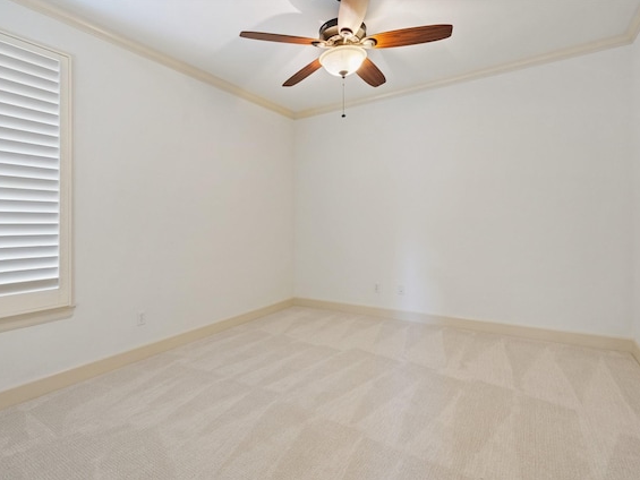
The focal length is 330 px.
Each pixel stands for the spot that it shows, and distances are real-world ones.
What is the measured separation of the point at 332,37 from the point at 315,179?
224 centimetres

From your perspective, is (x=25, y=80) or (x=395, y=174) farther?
(x=395, y=174)

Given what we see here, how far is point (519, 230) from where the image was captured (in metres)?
3.23

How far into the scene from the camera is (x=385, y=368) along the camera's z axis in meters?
2.58

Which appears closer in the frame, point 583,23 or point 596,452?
point 596,452

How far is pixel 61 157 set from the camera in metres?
2.21

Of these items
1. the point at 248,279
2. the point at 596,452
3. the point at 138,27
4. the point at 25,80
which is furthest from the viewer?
the point at 248,279

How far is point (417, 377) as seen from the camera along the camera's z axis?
2430 millimetres

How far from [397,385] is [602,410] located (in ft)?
3.88

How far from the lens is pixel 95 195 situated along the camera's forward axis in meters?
2.42

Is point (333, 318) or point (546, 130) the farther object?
point (333, 318)

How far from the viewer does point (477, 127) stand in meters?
3.39

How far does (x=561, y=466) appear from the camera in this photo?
1543 mm

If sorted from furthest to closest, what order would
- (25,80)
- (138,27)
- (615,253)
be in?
1. (615,253)
2. (138,27)
3. (25,80)

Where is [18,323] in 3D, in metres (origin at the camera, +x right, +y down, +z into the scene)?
(-1.93, 0.53, 2.06)

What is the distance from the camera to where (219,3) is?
221 cm

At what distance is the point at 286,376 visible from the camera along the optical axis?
2.44 m

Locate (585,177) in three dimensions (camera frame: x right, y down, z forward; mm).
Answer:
(2324, -553, 2958)

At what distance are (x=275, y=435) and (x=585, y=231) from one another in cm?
305

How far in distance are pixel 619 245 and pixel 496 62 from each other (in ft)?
6.39

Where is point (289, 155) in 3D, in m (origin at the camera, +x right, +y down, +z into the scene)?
(-0.42, -1.14, 4.45)

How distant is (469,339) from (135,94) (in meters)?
3.68

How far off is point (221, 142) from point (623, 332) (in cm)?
407
